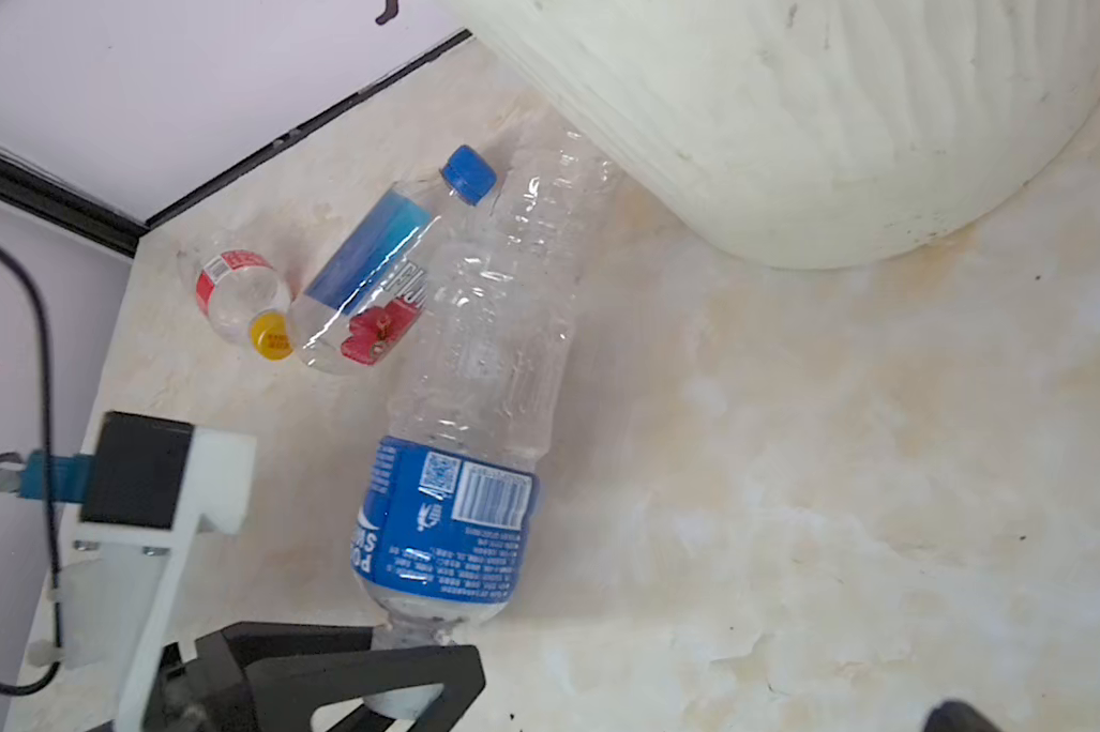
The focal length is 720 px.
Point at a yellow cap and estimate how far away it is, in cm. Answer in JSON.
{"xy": [267, 334], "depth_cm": 51.7}
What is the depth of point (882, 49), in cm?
20.2
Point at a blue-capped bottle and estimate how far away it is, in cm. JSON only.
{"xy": [352, 317], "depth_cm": 46.1}
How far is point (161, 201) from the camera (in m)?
0.822
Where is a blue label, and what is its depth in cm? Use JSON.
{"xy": [445, 513], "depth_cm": 24.7}
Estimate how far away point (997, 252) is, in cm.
28.8
